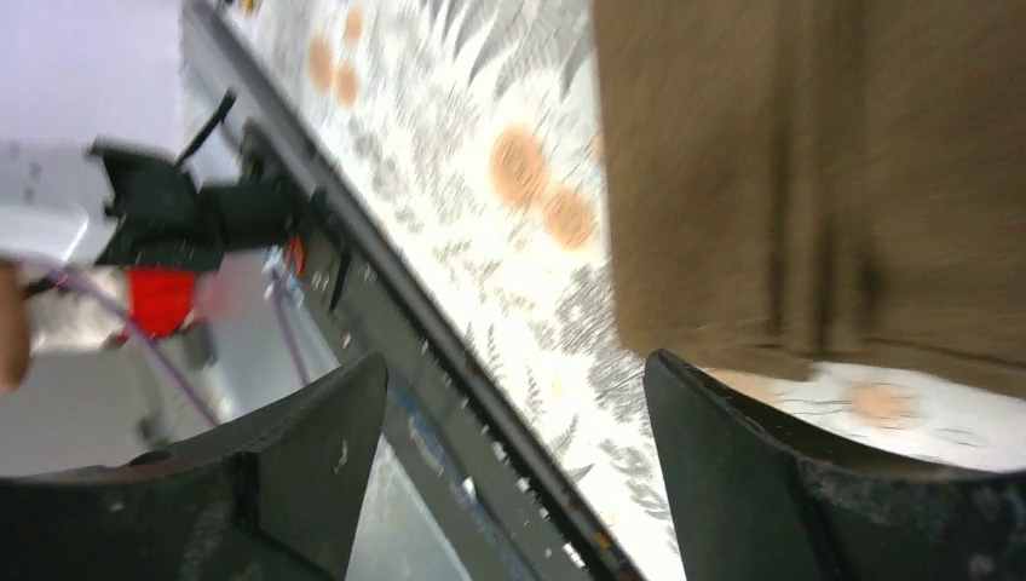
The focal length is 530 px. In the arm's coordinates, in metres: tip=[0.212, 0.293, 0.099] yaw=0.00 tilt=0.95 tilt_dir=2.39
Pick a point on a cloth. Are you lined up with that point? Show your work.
Cloth: pixel (817, 178)
Where the gripper would land, going straight down: (666, 301)
Offset right in the picture ≈ 0.045 m
Offset up in the picture ≈ 0.049 m
Picture right, in the arm's axes = (cos(yaw), sin(yaw)) = (cos(0.00), sin(0.00)) = (1.000, 0.000)
Picture up, in the arm's axes = (-sin(yaw), cos(yaw)) = (0.000, 1.000)
Move = offset right × picture right + offset up × picture up = 0.045 × (1.000, 0.000) + 0.049 × (0.000, 1.000) = (0.045, 0.049) m
New position = tip + move = (0.212, 0.293) + (0.045, 0.049) = (0.257, 0.342) m
Length of the move = √(0.045² + 0.049²) = 0.067 m
Lined up (within 0.02 m)? 0.067 ≥ 0.02, so no
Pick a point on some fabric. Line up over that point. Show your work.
Fabric: pixel (439, 91)
Where the gripper would land, going straight down: (666, 301)
Offset right in the picture ≈ -0.160 m
Offset up in the picture ≈ 0.089 m
Picture right, in the arm's axes = (cos(yaw), sin(yaw)) = (cos(0.00), sin(0.00)) = (1.000, 0.000)
Picture up, in the arm's axes = (-sin(yaw), cos(yaw)) = (0.000, 1.000)
Move = offset right × picture right + offset up × picture up = -0.160 × (1.000, 0.000) + 0.089 × (0.000, 1.000) = (-0.160, 0.089) m
New position = tip + move = (0.212, 0.293) + (-0.160, 0.089) = (0.052, 0.382) m
Length of the move = √((-0.160)² + 0.089²) = 0.183 m
Lined up before the move (within 0.02 m)? 0.183 ≥ 0.02, so no
